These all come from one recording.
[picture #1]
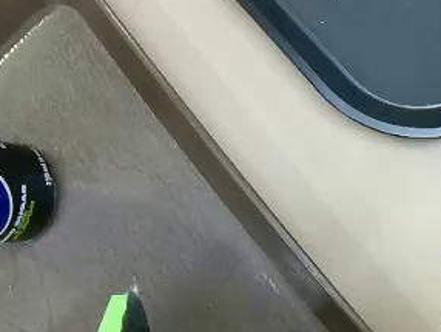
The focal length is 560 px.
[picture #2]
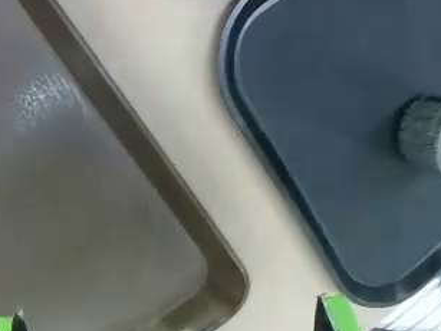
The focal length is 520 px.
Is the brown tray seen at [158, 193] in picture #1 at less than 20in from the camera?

yes

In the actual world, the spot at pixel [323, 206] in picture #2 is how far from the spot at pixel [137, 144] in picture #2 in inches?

5.5in

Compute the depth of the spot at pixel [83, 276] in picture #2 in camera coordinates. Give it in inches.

13.0in

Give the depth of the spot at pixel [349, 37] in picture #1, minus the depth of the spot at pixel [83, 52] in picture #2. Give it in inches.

-1.9in

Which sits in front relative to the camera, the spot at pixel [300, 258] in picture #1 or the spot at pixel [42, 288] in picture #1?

the spot at pixel [300, 258] in picture #1

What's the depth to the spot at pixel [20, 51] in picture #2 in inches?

11.3in

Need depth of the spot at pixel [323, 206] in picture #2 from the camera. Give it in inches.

14.4in

